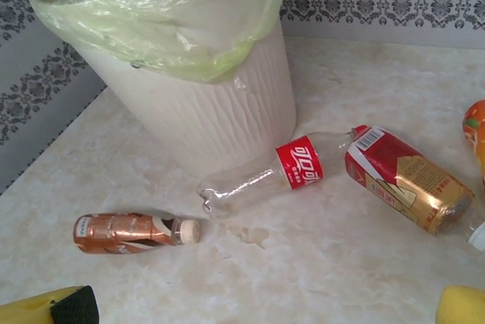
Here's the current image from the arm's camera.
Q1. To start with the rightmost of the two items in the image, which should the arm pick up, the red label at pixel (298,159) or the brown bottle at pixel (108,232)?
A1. The red label

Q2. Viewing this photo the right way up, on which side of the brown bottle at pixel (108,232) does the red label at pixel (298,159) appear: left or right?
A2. Right

